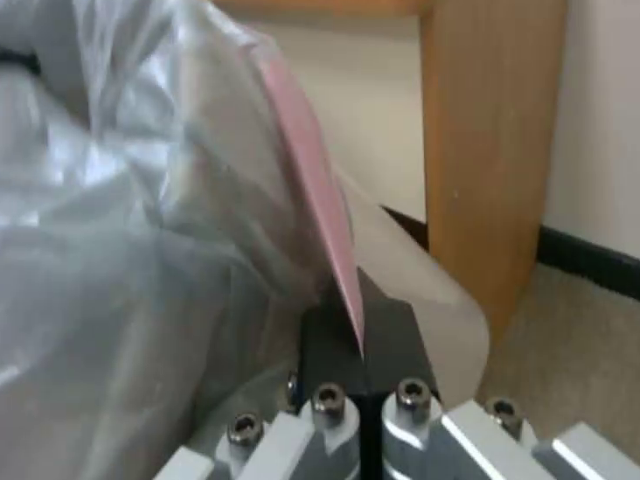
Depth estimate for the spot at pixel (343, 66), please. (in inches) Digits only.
15.1
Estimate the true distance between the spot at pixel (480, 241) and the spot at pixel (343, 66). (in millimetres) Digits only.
237
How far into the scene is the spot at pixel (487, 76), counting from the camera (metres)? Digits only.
0.401
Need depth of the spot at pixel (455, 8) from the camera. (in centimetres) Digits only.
32.5
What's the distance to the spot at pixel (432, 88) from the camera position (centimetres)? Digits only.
33.7
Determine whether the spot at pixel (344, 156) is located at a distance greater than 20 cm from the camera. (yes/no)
Yes.
